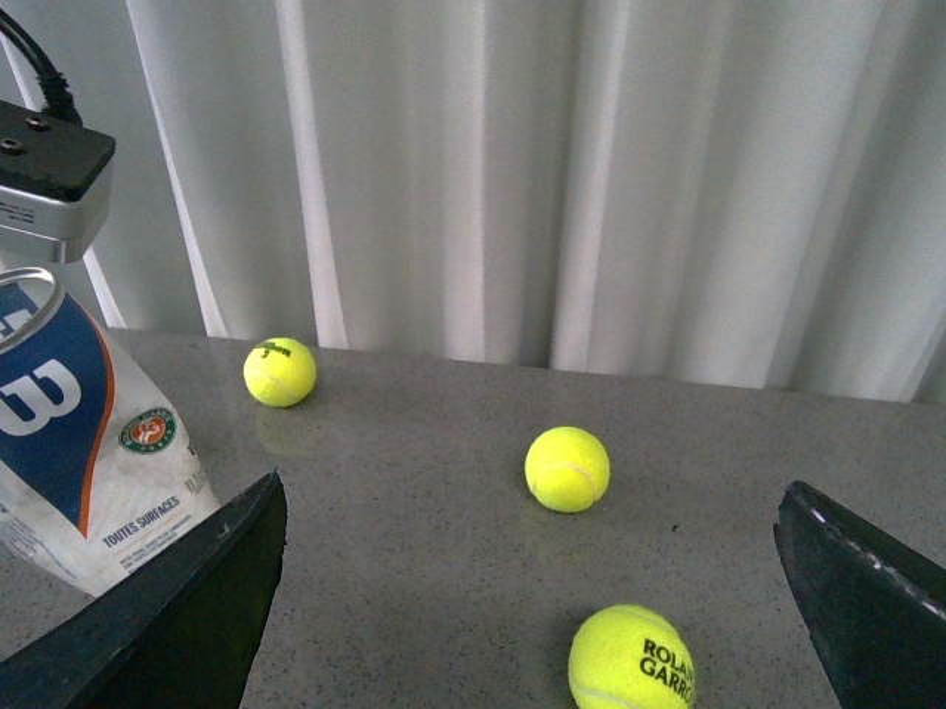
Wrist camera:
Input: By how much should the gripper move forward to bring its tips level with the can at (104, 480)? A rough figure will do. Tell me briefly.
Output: It's 10 centimeters.
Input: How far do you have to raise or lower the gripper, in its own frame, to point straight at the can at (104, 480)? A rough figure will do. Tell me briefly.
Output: Go 9 centimeters down.
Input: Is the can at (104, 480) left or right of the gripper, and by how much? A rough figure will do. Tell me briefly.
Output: From here, 16 centimeters left.
